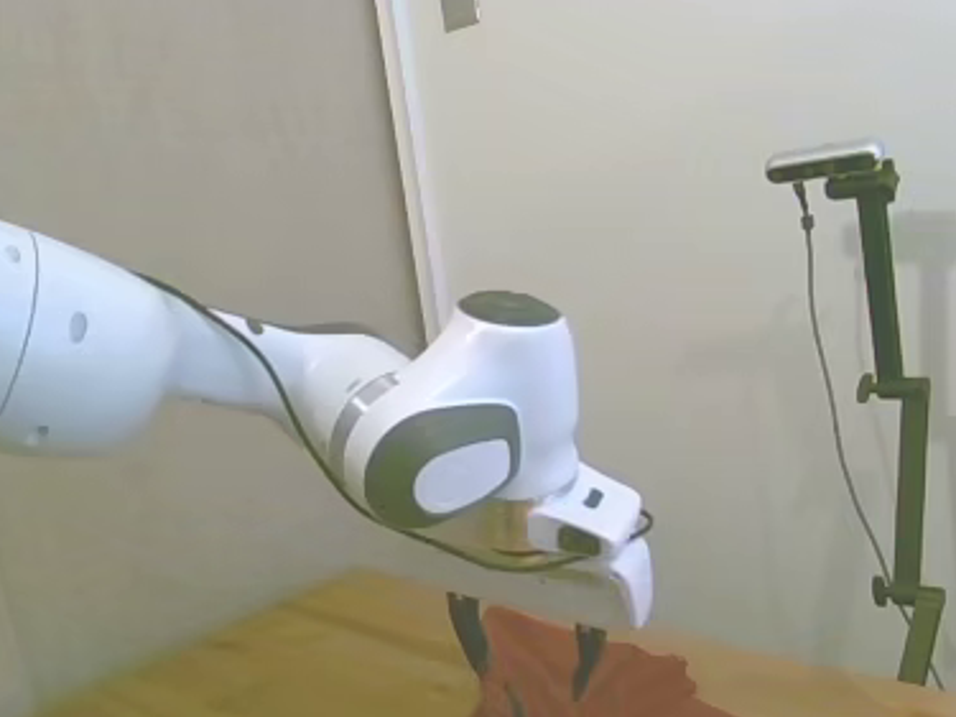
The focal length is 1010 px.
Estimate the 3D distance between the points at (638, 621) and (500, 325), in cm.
24.8
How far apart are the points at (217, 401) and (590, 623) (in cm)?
32.0
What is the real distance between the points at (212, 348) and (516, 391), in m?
0.191
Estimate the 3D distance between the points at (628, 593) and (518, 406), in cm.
16.8
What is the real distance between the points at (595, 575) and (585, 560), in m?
0.025
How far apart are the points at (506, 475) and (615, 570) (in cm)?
12.0
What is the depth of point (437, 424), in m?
0.614
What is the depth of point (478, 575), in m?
0.782
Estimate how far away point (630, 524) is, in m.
0.714
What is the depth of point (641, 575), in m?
0.726
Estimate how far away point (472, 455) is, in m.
0.627
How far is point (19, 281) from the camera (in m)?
0.454
